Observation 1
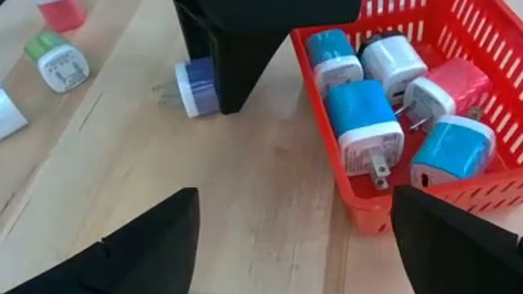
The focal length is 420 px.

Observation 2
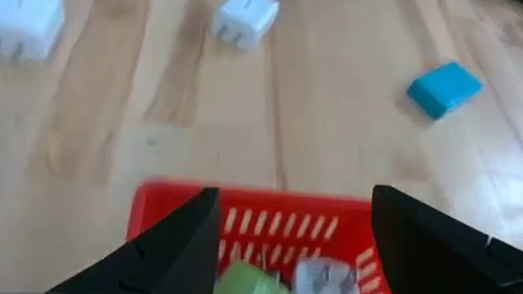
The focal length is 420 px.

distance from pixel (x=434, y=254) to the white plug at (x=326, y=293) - 11.7 centimeters
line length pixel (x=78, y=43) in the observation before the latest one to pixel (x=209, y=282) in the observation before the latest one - 22.9 centimeters
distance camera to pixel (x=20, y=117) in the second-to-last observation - 27.4 centimeters
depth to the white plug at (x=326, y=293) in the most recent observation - 18.2 centimeters
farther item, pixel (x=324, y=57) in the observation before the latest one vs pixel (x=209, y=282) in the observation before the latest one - pixel (x=324, y=57) in the observation before the latest one
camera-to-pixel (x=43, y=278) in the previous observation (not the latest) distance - 6.4 centimeters
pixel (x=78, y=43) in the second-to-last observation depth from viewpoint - 33.3 centimeters
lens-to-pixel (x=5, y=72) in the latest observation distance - 25.8 centimeters
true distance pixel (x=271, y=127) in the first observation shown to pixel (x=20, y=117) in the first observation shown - 16.5 centimeters
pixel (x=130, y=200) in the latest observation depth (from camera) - 23.0 centimeters
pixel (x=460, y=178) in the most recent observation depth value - 30.2 centimeters
